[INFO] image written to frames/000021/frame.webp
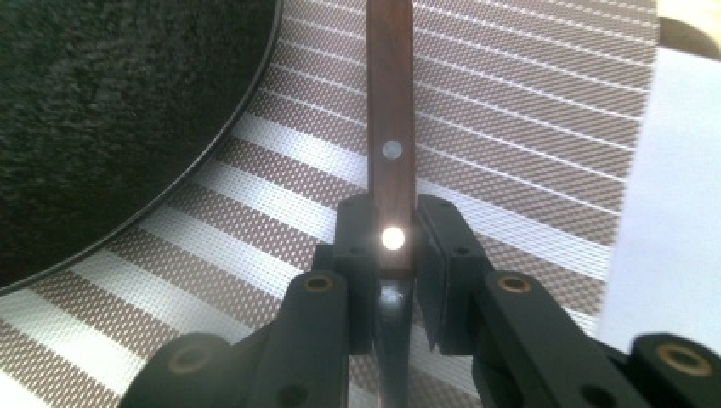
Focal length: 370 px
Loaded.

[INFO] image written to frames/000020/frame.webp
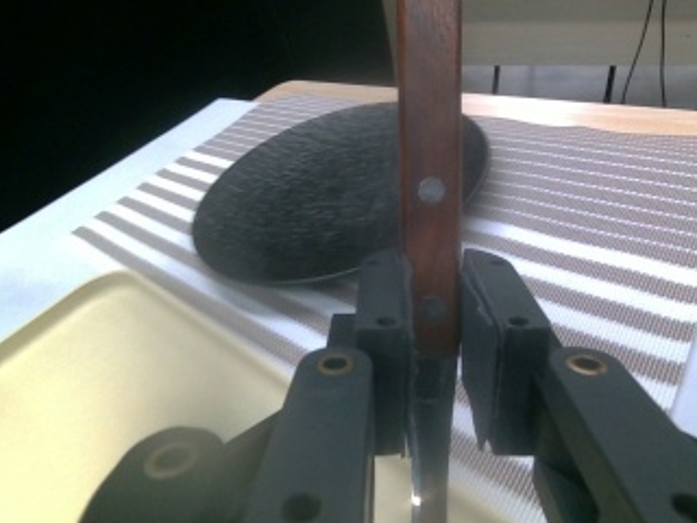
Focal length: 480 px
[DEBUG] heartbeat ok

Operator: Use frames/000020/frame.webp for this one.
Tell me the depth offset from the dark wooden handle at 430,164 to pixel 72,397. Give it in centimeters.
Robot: 18.3 cm
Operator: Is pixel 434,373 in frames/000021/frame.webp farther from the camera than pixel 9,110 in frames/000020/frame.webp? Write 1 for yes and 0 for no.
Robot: 0
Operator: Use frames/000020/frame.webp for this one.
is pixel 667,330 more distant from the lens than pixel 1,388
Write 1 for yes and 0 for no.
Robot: 0
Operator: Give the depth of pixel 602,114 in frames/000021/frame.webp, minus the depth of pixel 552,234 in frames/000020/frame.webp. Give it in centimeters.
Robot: -12.4 cm
